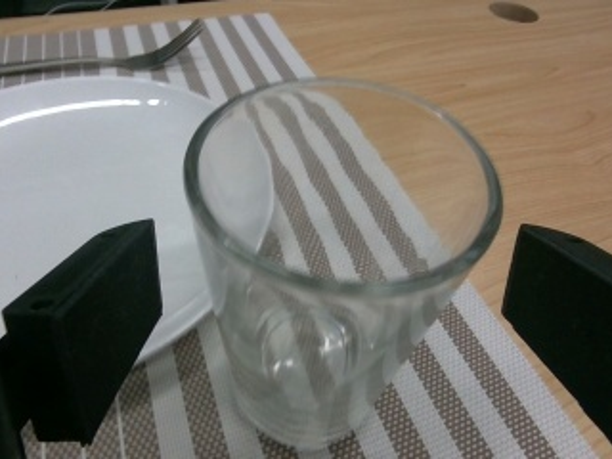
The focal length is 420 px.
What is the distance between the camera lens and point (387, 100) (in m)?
0.11

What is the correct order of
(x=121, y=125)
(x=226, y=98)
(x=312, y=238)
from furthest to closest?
1. (x=226, y=98)
2. (x=121, y=125)
3. (x=312, y=238)

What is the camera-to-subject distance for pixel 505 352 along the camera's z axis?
18.0 cm

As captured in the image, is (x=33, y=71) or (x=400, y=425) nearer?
(x=400, y=425)

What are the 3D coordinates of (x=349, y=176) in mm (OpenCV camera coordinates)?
(13, -17, 132)

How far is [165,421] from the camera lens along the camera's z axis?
0.15 meters

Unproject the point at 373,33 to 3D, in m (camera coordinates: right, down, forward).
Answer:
(0.059, -0.171, 0.363)

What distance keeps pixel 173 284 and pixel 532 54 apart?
0.36 m

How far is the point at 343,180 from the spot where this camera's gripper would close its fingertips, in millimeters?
31

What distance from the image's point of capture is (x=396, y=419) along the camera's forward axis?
0.520ft

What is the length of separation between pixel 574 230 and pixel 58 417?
251 millimetres

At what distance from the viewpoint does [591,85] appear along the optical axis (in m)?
0.34

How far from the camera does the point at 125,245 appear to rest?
0.265 ft

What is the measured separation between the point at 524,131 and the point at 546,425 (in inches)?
7.84

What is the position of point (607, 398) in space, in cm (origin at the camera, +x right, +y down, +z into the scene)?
(5.2, 2.9, 7.3)

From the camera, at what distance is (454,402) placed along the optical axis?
165 millimetres

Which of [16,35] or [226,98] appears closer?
[226,98]

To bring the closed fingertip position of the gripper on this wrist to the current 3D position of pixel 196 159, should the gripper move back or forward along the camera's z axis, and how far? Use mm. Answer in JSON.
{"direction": "back", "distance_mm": 25}

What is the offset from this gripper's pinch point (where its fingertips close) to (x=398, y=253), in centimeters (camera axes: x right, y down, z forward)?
(2.4, 0.0, 2.2)

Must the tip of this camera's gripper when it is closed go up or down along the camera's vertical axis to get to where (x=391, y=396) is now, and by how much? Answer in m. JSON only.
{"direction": "down", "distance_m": 0.058}

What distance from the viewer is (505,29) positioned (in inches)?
15.33

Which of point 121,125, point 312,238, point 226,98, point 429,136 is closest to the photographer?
point 429,136

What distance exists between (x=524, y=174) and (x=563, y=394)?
13.6 centimetres

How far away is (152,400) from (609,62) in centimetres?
43.6

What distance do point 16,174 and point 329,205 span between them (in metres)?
0.18

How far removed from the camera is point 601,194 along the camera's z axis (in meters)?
0.25

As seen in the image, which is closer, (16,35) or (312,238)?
(312,238)
